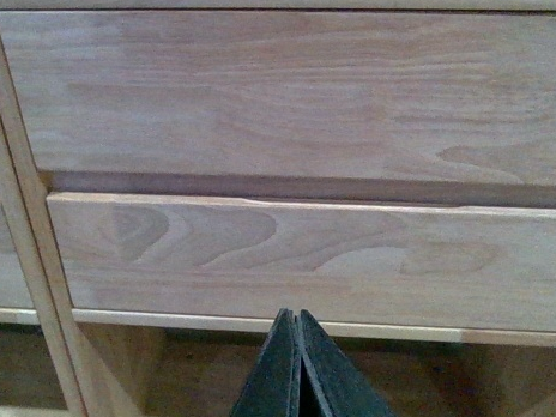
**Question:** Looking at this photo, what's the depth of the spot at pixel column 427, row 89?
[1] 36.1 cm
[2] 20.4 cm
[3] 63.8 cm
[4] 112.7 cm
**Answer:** [1] 36.1 cm

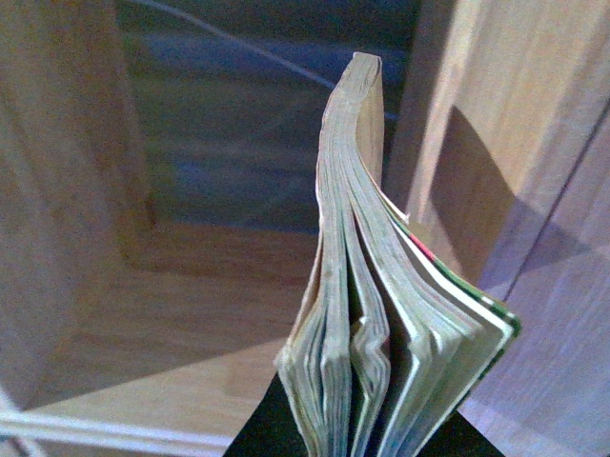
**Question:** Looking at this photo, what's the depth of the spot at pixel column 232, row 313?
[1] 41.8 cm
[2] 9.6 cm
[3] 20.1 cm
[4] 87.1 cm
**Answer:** [1] 41.8 cm

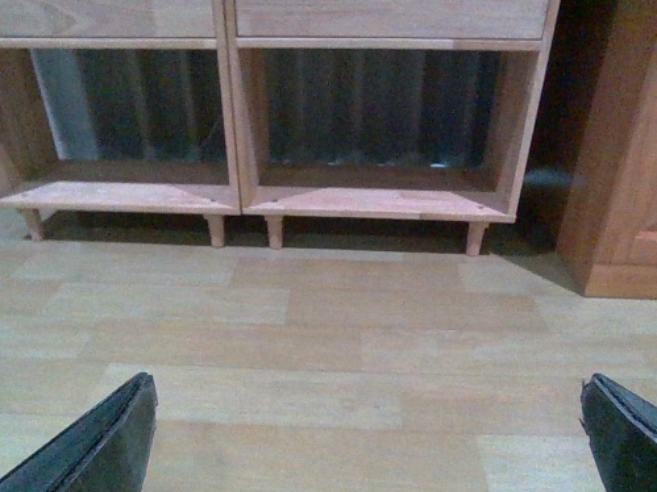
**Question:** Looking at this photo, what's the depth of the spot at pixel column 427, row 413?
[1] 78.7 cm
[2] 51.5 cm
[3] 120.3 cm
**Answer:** [1] 78.7 cm

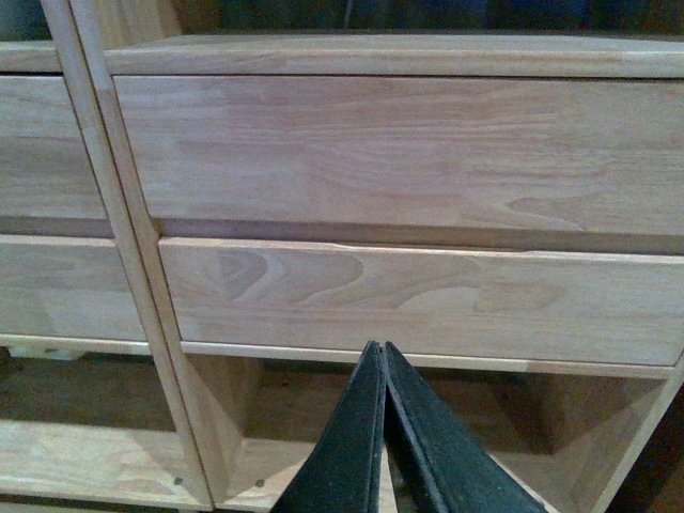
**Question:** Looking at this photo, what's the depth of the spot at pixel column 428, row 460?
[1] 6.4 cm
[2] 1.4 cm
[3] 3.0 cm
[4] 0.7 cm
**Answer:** [1] 6.4 cm

